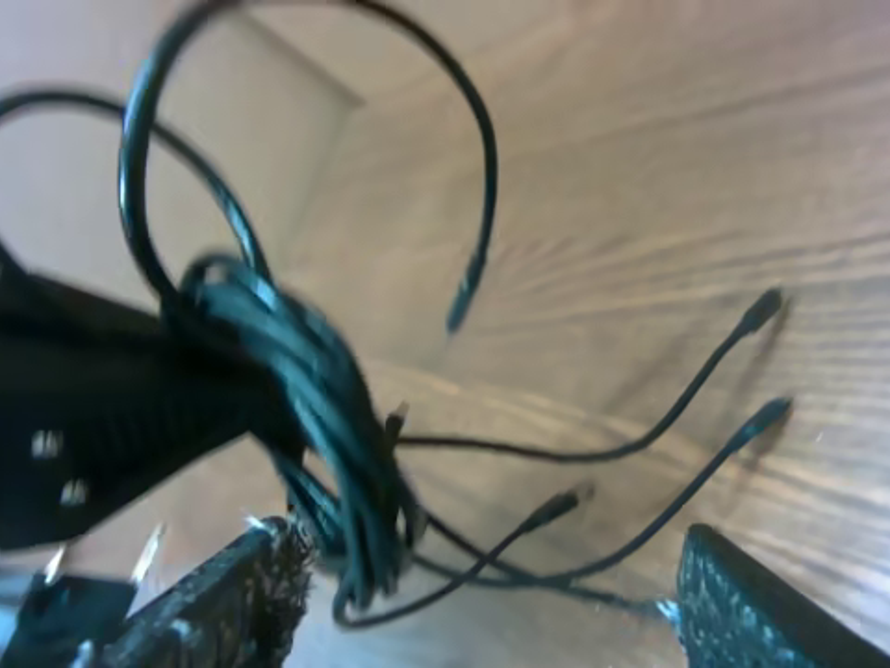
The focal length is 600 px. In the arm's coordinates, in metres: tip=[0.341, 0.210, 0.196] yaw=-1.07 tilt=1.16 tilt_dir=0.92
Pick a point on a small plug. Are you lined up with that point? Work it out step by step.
Small plug: at (770, 303)
Going straight down, the gripper lands at: (880, 644)
Offset right in the image ≈ -0.003 m
Offset up in the image ≈ 0.153 m
Image right, in the arm's axes = (cos(yaw), sin(yaw)) = (cos(-1.07), sin(-1.07)) = (0.480, -0.877)
Image up, in the arm's axes = (-sin(yaw), cos(yaw)) = (0.877, 0.480)
Move = offset right × image right + offset up × image up = -0.003 × (0.480, -0.877) + 0.153 × (0.877, 0.480) = (0.133, 0.076) m
Goal = tip + move = (0.341, 0.210) + (0.133, 0.076) = (0.474, 0.286) m
Distance to move = √(0.133² + 0.076²) = 0.153 m
Lined up (within 0.02 m)? 0.153 ≥ 0.02, so no
